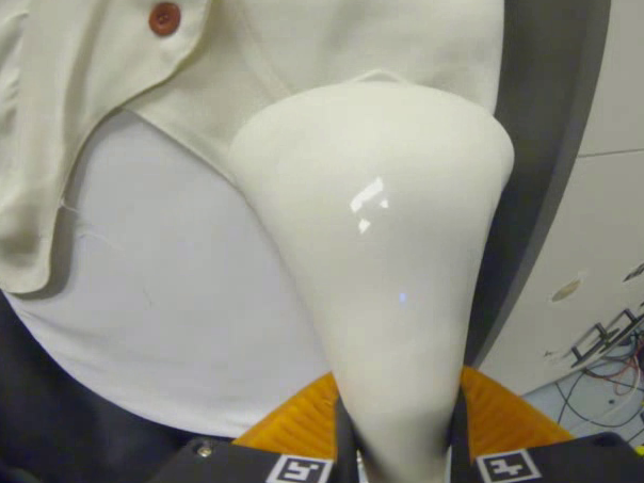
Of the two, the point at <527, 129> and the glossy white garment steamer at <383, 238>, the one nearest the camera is the glossy white garment steamer at <383, 238>.
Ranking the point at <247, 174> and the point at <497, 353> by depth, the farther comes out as the point at <497, 353>.
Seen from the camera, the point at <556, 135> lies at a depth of 13.7cm.
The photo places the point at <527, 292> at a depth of 24.0cm.
